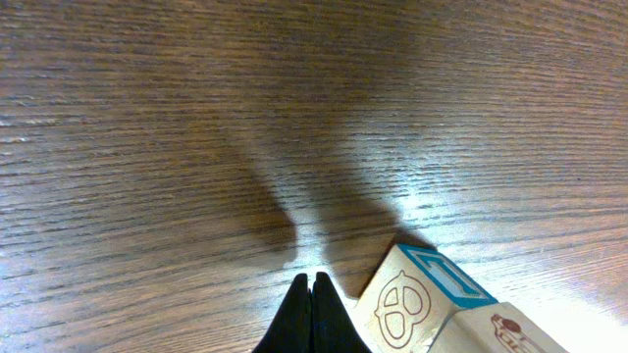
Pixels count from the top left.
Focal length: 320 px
need distance point (87, 78) to the pretzel-picture block near (407, 309)
[inches]

4.2

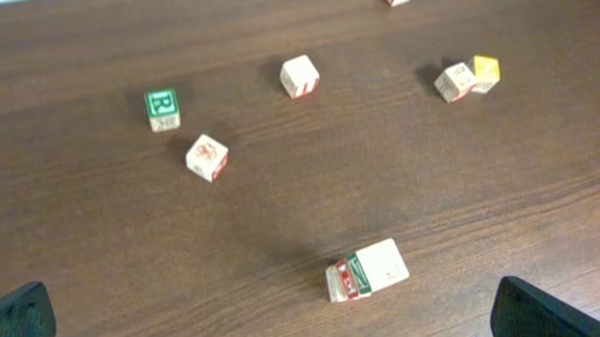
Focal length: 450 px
need distance point (100, 44) to point (140, 156)
[inches]

5.8

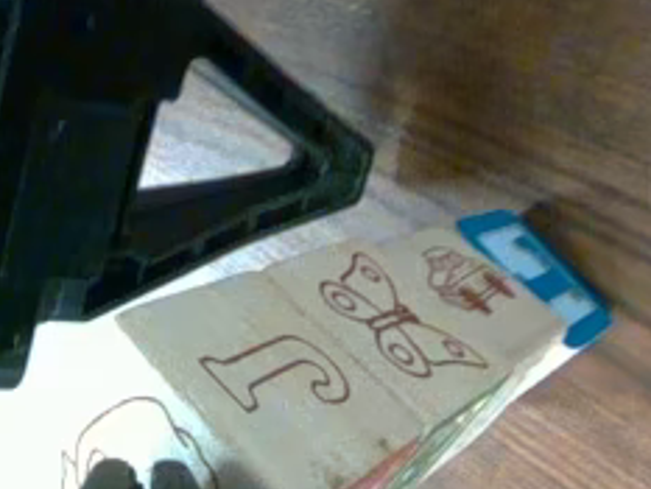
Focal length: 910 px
need distance the wooden block near (261, 381) to point (244, 414)
[inches]

0.3

